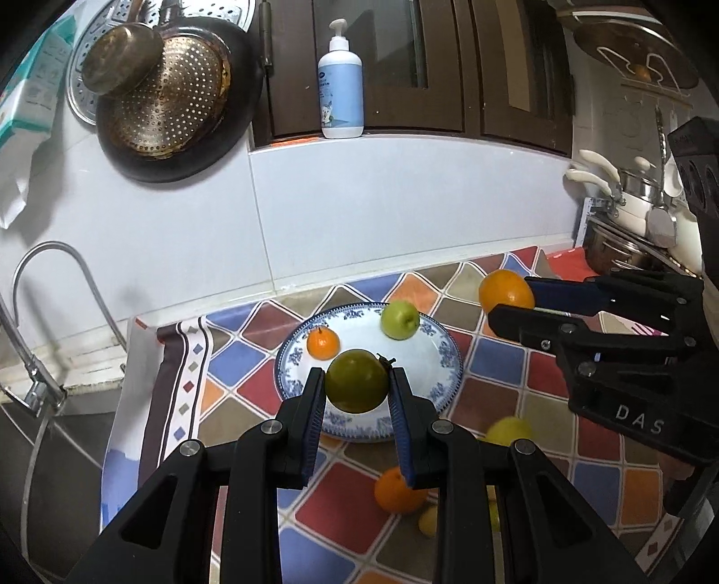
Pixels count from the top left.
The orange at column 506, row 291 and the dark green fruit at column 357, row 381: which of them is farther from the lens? orange
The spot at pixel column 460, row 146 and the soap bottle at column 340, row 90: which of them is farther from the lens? spot at pixel column 460, row 146
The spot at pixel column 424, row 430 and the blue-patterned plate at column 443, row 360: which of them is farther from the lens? blue-patterned plate at column 443, row 360
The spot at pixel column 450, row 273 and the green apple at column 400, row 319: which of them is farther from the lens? spot at pixel column 450, row 273
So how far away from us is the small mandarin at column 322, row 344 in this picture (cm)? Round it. 32
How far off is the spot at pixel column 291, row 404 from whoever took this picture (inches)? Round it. 4
